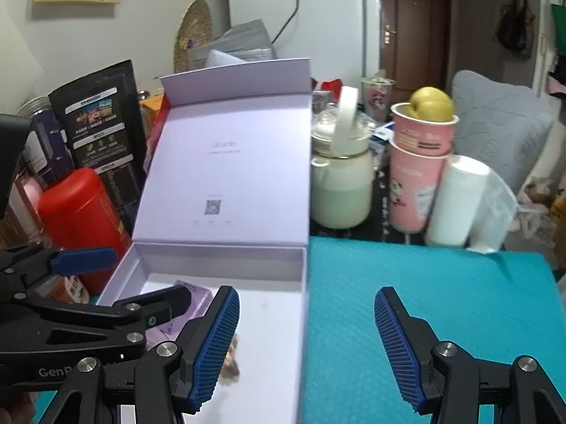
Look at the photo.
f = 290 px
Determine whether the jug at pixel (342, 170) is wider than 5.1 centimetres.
yep

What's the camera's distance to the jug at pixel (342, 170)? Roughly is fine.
35 centimetres

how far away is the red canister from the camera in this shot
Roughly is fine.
26 centimetres

